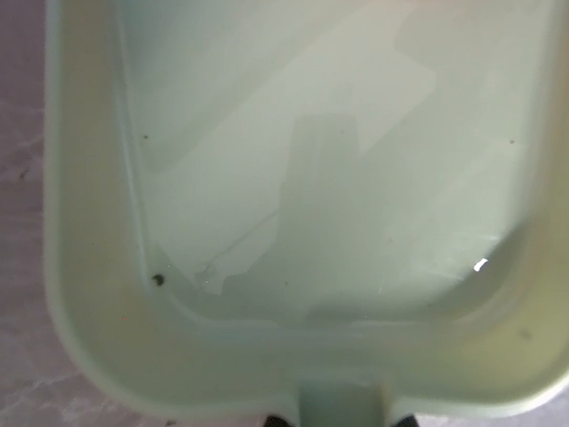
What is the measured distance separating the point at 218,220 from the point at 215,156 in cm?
1.6

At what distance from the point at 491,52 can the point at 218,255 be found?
3.45 inches

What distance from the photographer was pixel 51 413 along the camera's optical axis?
129mm

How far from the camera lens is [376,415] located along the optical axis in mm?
74

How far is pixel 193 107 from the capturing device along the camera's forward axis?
0.10 metres

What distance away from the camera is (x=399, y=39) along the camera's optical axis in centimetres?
8.4

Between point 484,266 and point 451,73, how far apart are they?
49 millimetres

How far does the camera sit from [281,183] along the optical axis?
3.78 inches

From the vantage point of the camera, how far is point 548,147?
82mm

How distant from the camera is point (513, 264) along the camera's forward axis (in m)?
0.09

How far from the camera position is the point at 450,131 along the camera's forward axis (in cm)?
8.6

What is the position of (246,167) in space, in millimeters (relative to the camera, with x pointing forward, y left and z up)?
(97, 9, 12)

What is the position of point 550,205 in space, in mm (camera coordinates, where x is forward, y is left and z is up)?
(83, -70, 2)

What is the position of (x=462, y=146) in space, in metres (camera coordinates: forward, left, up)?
(0.086, -0.047, 0.017)

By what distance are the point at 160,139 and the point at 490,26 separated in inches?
3.55

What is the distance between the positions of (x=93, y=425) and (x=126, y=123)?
91mm

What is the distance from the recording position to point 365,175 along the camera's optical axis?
92mm
